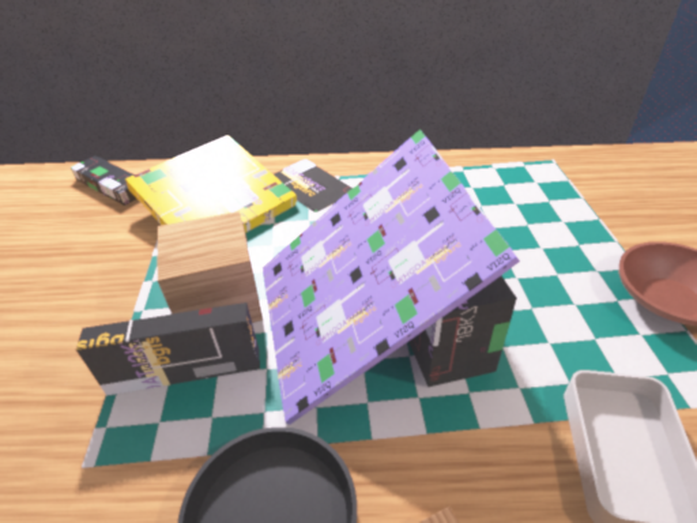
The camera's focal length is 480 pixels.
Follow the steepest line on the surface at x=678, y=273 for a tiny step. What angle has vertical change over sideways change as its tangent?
32 deg
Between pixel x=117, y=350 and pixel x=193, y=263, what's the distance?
2.7 inches
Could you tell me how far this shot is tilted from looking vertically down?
48 deg
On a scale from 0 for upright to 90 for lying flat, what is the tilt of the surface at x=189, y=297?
0 deg
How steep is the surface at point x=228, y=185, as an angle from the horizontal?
12 deg
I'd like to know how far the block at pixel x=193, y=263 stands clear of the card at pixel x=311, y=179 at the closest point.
3.5 inches
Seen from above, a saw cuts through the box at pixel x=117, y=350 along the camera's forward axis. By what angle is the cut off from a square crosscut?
10 deg
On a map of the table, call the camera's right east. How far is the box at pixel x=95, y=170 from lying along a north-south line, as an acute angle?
52 deg
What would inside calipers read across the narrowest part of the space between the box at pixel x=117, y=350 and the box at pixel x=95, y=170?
8.2 inches
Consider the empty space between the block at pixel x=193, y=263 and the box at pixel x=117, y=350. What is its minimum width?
0.8 inches
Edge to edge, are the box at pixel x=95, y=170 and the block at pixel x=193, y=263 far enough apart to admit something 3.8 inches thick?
Yes
